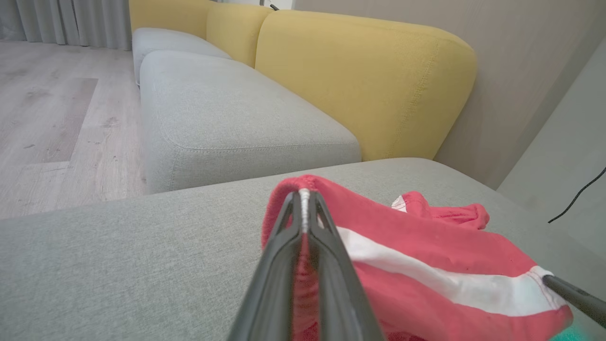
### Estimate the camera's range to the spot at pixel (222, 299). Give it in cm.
17.5 cm

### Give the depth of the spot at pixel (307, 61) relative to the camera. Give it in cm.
99.7 cm

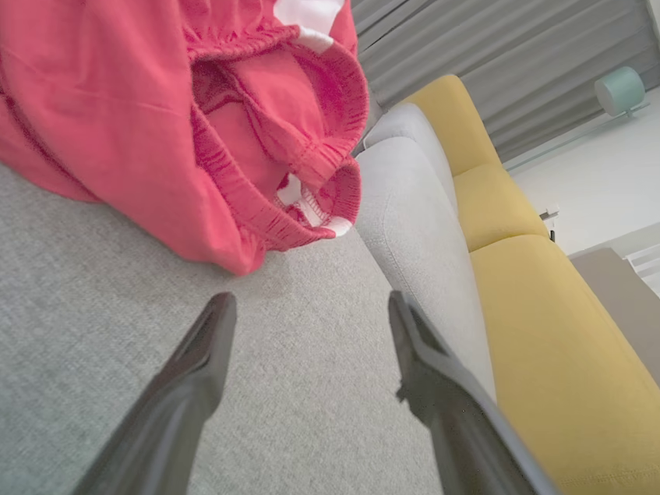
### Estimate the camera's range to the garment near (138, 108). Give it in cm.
12.5 cm

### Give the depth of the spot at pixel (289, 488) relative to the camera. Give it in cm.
16.6 cm

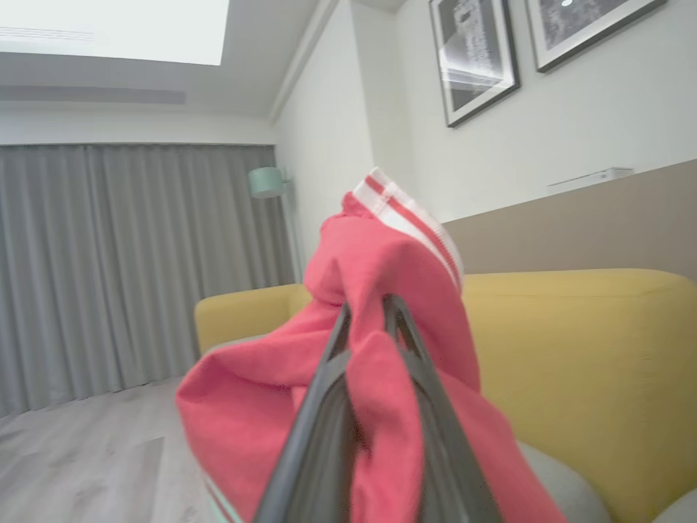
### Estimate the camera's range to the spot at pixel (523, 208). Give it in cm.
108.2 cm

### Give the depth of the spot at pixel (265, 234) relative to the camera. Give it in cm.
359.1 cm

